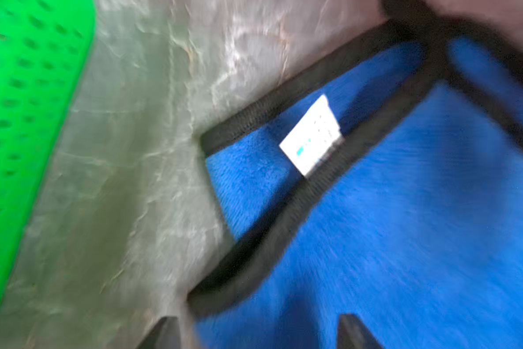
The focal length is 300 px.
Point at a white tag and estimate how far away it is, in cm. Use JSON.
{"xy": [312, 134], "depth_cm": 12.1}
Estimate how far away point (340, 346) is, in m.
0.092
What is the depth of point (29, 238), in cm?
14.9
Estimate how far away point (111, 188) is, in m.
0.146
